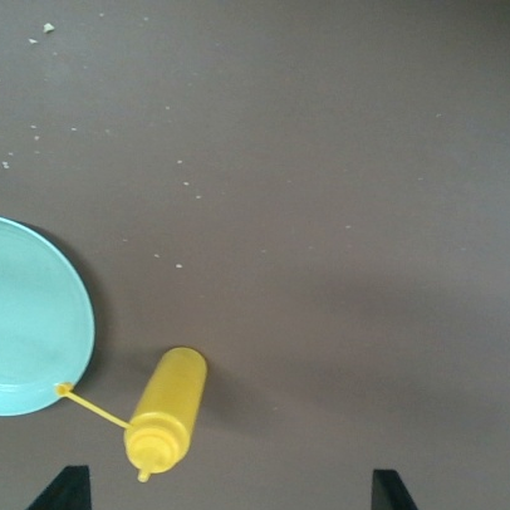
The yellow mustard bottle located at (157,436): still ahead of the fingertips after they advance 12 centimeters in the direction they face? Yes
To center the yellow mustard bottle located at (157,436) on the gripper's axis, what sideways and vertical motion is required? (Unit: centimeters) 6.7 to the left / 5.7 down
